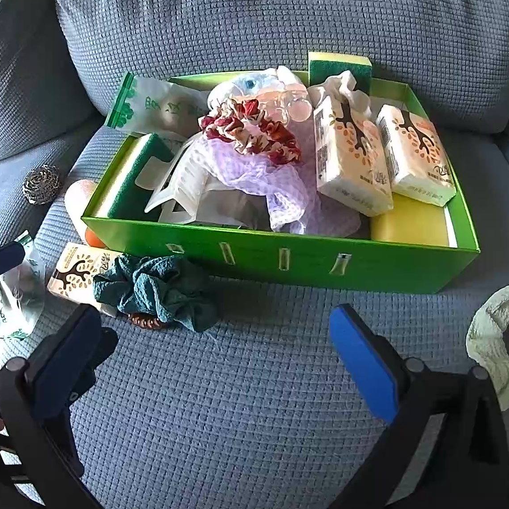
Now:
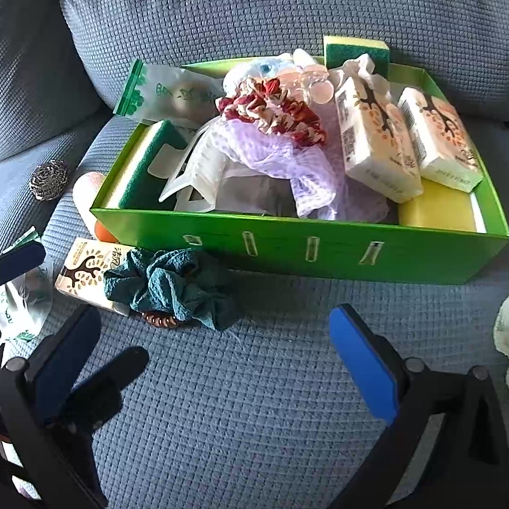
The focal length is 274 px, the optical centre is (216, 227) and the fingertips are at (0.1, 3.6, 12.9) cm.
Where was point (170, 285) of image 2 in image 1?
[153, 289]
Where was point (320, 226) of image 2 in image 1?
[291, 239]
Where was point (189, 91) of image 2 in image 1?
[177, 105]
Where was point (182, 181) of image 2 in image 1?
[166, 194]
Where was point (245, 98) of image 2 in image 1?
[224, 121]
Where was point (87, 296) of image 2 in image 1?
[77, 298]
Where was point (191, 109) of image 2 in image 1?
[178, 122]
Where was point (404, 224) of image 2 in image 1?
[374, 237]
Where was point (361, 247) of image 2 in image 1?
[330, 259]
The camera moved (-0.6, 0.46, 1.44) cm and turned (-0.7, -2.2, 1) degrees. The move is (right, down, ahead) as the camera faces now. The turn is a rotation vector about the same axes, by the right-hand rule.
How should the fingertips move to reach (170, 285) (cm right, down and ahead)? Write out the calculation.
In image 1: (153, 289)
Lens distortion: small
Without the rotation = (153, 289) rotated by (0.7, 2.2, -1) degrees = (165, 286)
Shift in x = 165 − 170 = -5 px, too small to triangulate
Depth by eye ≈ 15.6 cm
Right of the camera = (x − centre x) × depth ÷ focal length = (170 − 216) × 15.6 ÷ 274 = -2.6 cm
Down from the camera = (y − centre y) × depth ÷ focal length = (285 − 227) × 15.6 ÷ 274 = 3.3 cm
From the fingertips = (right, down, depth) − fingertips = (-2.6, 3.3, 15.6) − (0.1, 3.6, 12.9) = (-2.7, -0.3, 2.7) cm
Between the fingers? no
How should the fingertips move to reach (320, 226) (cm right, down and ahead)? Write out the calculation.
In image 1: (291, 239)
Lens distortion: too large to triangulate
Depth by eye ≈ 12.7 cm
Right of the camera ≈ 5.1 cm
Down from the camera ≈ -0.1 cm
From the fingertips = (right, down, depth) − fingertips = (5.1, -0.1, 12.7) − (0.1, 3.6, 12.9) = (5.0, -3.7, -0.2) cm
Between the fingers? no
